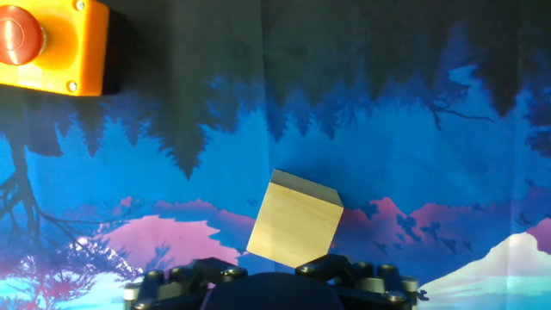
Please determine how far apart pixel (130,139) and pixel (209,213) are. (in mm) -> About 99 mm.
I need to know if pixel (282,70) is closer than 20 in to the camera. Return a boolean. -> True
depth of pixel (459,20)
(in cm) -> About 32.6 cm.
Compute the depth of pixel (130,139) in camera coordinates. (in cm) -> About 35.6 cm.
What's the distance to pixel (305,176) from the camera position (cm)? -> About 35.2 cm.
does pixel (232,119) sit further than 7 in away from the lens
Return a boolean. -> True
